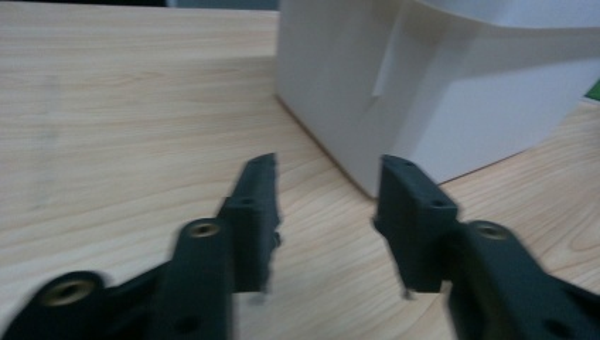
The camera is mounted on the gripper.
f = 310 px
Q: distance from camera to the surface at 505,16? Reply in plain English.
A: 0.127 m, roughly.
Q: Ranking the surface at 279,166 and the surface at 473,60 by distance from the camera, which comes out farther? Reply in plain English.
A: I'd go with the surface at 279,166.
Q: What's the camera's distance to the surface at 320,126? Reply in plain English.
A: That's 0.226 m.
